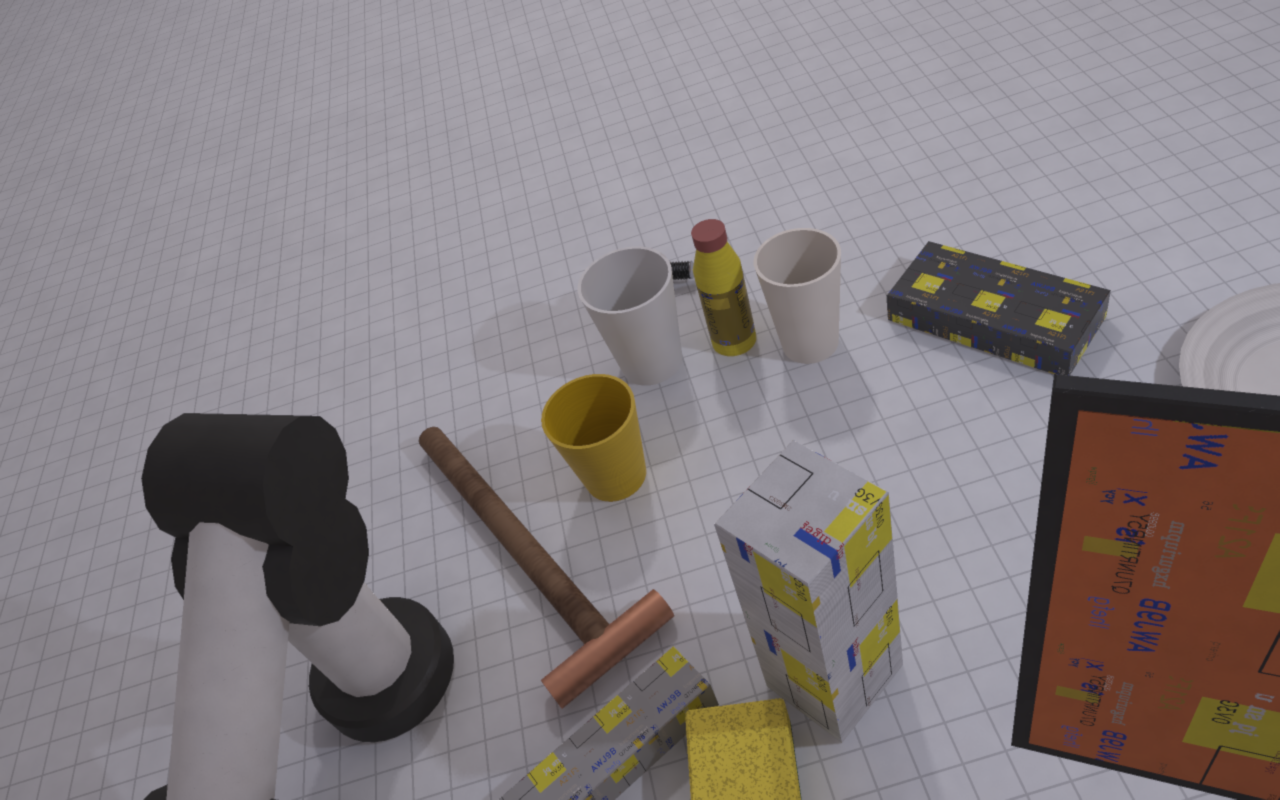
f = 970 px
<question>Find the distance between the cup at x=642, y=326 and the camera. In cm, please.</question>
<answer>86.1</answer>
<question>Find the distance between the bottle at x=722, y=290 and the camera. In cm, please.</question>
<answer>86.7</answer>
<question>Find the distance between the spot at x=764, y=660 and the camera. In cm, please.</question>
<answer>66.6</answer>
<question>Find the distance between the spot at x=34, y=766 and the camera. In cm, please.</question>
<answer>81.5</answer>
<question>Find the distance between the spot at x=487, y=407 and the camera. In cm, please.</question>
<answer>96.5</answer>
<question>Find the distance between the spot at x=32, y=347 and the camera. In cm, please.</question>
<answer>123.0</answer>
